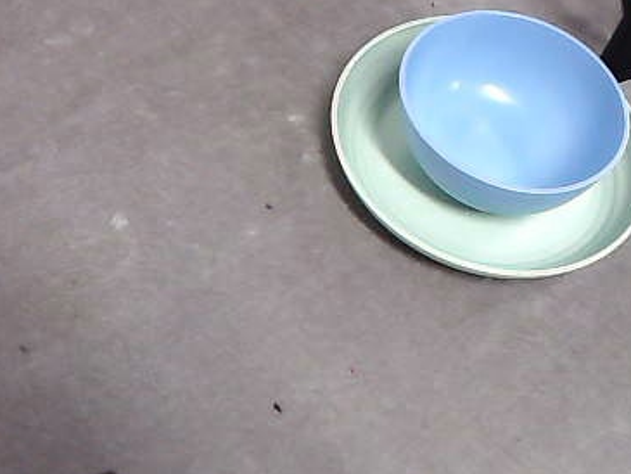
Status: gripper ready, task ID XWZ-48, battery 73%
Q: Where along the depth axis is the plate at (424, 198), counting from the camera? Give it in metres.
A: 0.466 m
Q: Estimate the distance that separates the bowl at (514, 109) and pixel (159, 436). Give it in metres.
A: 0.300 m
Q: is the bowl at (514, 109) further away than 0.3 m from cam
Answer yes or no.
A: yes
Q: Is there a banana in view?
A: No, there isn't.
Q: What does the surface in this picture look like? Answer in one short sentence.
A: It is a flat, greyish surface with a few small dark specks and pale marks.
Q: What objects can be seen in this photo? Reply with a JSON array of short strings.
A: ["blue bowl", "pale green plate", "black object at the right edge"]
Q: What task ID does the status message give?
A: XWZ-48
